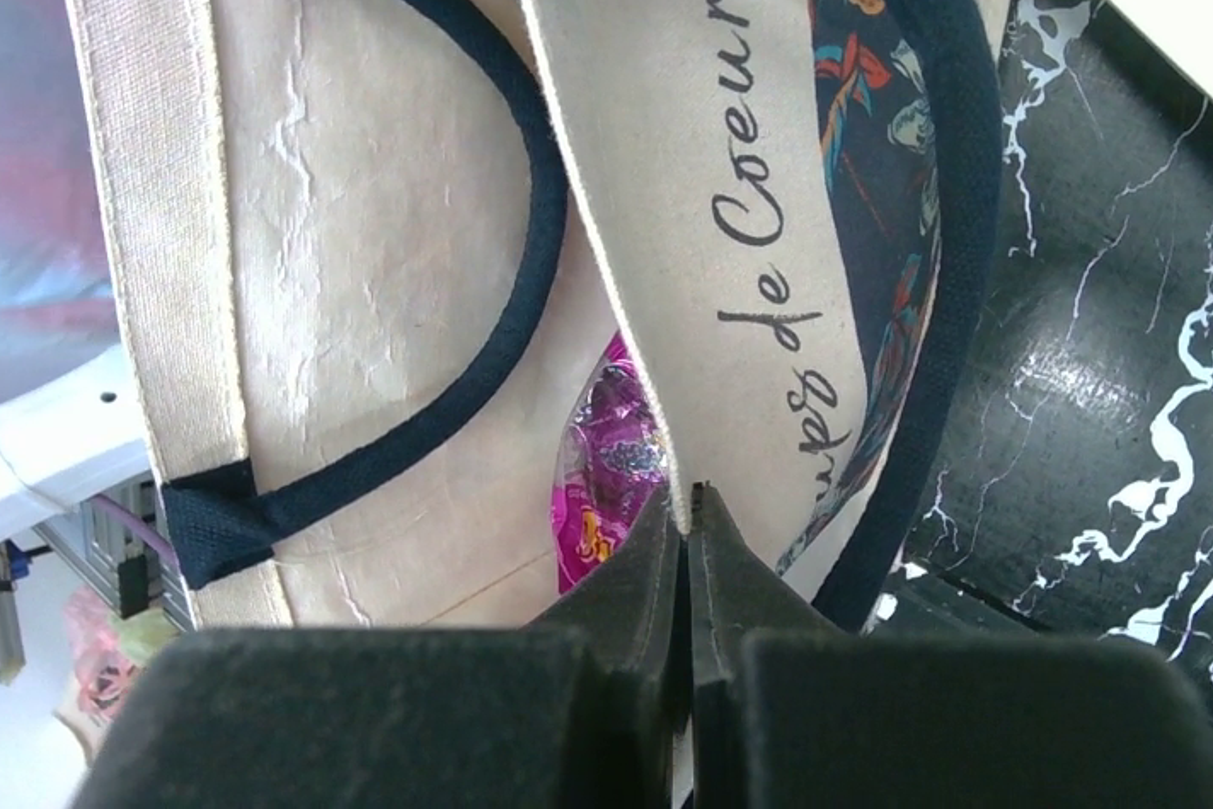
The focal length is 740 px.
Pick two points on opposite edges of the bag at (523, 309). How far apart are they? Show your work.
Actual size ≈ 22.8 cm
Opposite edges: (120, 309), (977, 309)
Size in pixels = 977 - 120 = 857 px
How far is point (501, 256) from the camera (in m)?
0.278
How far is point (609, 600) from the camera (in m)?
0.088
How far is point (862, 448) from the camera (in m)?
0.179
